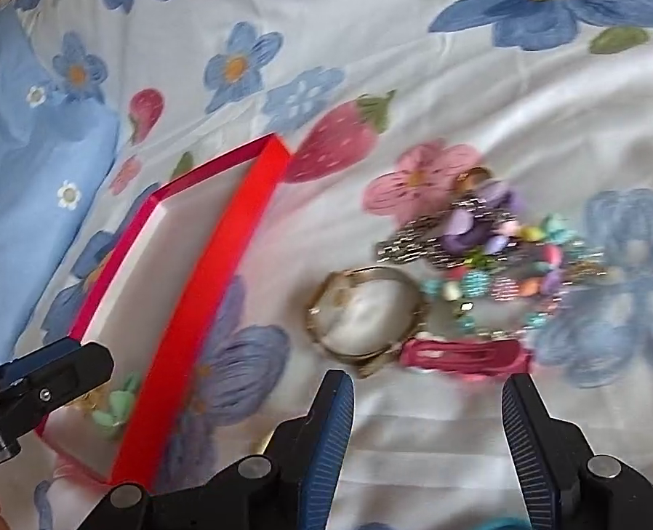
Which has the larger distance to the camera, the point at (367,41) or the point at (235,514)?
A: the point at (367,41)
B: the point at (235,514)
Answer:
A
distance from camera to the point at (294,177)?
A: 117 mm
B: 261 mm
C: 391 mm
D: 175 mm
Answer:
C
Estimate depth: the point at (252,402).
A: 239 mm
B: 120 mm
Answer:
A
Between the point at (330,128) and the point at (244,105), what's closest to the camera?
A: the point at (330,128)
B: the point at (244,105)
Answer:
A
From where this photo was taken, how far away is the point at (223,33)?
A: 406 mm
B: 586 mm
Answer:
B
